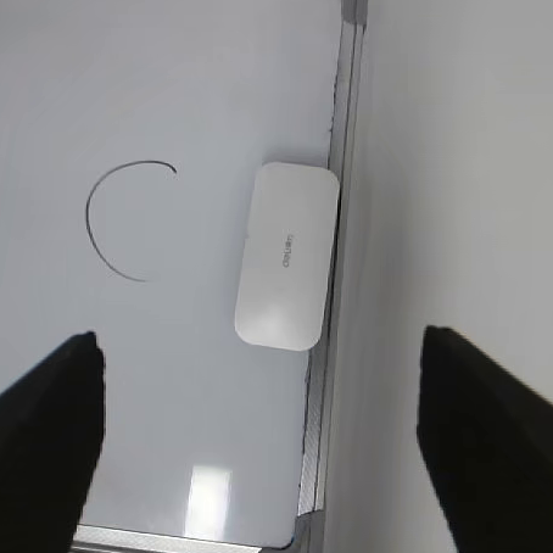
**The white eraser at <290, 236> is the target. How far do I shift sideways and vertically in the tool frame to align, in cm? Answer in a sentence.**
The gripper should go 2.7 centimeters to the right and 9.6 centimeters down.

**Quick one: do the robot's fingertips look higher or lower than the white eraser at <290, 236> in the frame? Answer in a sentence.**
The robot's fingertips are lower in the frame.

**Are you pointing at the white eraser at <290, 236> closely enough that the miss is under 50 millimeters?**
no

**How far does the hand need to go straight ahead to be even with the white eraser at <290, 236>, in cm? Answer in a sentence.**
The forward offset of the white eraser at <290, 236> from the gripper's fingertips along the tool axis is 28.7 centimeters.

